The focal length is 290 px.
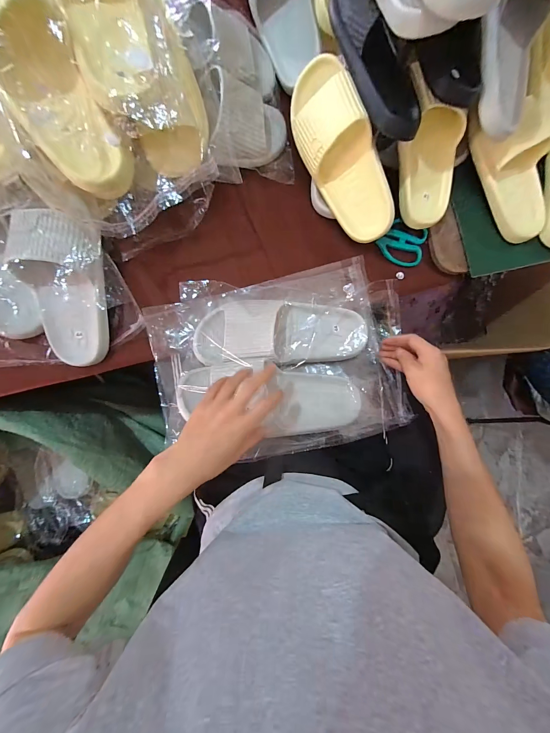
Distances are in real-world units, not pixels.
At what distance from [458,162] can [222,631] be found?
73.6cm

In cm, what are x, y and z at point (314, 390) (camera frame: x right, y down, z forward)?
(6.4, 3.8, 47.2)

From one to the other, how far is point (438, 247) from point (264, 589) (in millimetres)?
585

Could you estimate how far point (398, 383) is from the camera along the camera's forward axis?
19.73 inches

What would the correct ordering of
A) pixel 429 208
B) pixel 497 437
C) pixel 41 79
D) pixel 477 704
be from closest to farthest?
pixel 477 704 < pixel 41 79 < pixel 429 208 < pixel 497 437

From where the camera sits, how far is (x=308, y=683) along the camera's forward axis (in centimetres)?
18.4

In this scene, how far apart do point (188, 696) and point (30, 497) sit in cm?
78.5

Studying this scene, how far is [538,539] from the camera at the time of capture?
1122 mm

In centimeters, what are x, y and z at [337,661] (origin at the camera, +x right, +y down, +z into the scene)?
(4.2, 19.7, 19.6)

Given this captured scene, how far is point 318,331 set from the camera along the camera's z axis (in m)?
0.496

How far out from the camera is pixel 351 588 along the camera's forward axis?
24.9 centimetres

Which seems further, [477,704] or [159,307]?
[159,307]

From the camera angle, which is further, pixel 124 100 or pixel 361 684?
pixel 124 100

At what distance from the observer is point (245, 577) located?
0.260 meters

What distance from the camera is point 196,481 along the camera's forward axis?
1.076 feet

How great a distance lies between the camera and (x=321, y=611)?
23.2cm

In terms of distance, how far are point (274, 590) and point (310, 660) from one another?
0.057 m

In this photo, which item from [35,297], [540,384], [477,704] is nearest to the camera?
[477,704]

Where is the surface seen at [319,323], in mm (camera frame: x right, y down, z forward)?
(76, -73, 497)

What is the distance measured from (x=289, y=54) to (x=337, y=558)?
76.2cm

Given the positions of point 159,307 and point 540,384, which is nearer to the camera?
point 159,307

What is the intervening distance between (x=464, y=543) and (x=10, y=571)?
2.798 feet

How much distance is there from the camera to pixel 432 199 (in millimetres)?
499
